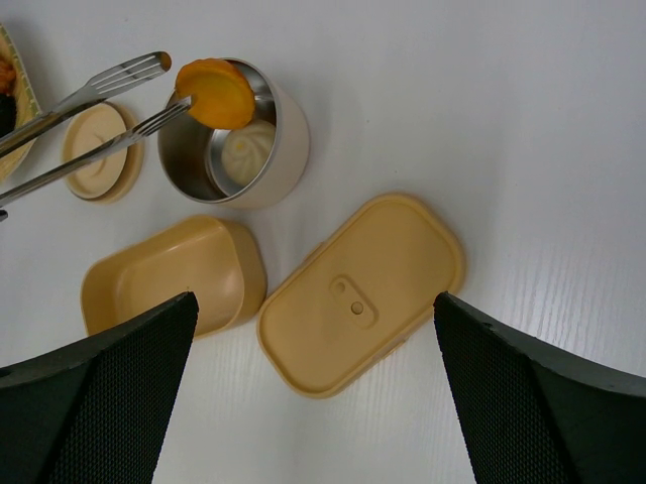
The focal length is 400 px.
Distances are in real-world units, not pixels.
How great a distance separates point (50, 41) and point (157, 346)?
0.548 meters

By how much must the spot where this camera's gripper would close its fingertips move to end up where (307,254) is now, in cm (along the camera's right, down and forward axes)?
(-1.0, -1.2, 19.4)

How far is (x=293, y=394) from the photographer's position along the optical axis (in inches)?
13.46

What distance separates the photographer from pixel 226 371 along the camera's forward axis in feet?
1.208

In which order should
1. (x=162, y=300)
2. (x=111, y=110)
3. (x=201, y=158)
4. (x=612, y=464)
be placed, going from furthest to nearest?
(x=111, y=110), (x=162, y=300), (x=201, y=158), (x=612, y=464)

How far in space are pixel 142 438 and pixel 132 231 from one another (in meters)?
0.359

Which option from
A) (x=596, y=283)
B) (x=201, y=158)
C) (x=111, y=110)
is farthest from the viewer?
(x=111, y=110)

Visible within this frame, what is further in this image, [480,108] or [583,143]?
[480,108]

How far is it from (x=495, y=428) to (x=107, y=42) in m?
0.531

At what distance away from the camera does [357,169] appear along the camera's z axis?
32.9 centimetres

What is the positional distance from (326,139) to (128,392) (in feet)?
0.920

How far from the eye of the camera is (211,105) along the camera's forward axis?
30.7cm

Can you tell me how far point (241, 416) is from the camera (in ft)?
1.181

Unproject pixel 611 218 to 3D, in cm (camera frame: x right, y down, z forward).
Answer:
(19.2, -1.8, 26.1)

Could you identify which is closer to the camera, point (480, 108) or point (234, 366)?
point (480, 108)

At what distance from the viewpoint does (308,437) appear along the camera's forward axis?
33.5 cm

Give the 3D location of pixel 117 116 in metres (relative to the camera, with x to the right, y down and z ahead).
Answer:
(-0.218, -0.137, 0.417)

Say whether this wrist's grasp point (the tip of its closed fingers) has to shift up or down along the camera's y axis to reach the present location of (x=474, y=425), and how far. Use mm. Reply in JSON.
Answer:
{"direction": "down", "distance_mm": 31}

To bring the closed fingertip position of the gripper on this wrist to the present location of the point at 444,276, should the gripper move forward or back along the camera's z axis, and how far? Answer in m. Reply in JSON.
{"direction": "forward", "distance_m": 0.142}

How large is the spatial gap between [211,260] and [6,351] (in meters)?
0.335

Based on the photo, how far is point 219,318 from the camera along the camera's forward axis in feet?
1.205

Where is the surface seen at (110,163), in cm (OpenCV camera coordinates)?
(-22.9, -8.8, 42.2)

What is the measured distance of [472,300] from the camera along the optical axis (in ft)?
0.955

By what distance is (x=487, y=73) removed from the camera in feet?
0.965

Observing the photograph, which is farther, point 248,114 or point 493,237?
point 248,114

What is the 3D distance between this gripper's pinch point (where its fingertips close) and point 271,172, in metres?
0.169

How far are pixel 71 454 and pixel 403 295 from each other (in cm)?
25.3
